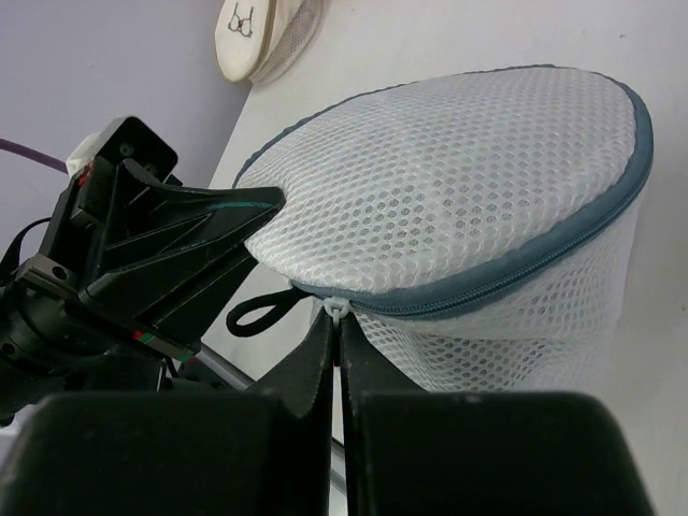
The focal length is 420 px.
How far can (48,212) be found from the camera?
1.876 feet

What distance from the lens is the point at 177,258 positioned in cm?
15.9

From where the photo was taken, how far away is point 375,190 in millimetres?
143

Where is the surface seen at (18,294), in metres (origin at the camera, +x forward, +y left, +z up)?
(0.192, 0.150, -0.016)

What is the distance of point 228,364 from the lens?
0.469 meters

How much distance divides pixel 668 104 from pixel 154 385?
1.418 feet

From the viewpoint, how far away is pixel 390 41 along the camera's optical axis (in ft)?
1.543

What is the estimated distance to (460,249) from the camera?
4.87 inches

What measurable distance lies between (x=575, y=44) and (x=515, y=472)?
37.1 cm

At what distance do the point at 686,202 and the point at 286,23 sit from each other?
1.714ft

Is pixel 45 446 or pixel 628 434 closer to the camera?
pixel 45 446

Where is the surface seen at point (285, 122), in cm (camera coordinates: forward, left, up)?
(56.9, 7.7, 18.6)

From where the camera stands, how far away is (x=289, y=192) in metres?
0.158

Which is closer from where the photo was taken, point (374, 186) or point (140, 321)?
point (374, 186)

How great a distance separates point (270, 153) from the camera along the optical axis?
185mm

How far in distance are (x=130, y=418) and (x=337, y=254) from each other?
10.5 centimetres

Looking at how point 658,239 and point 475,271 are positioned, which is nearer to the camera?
point 475,271
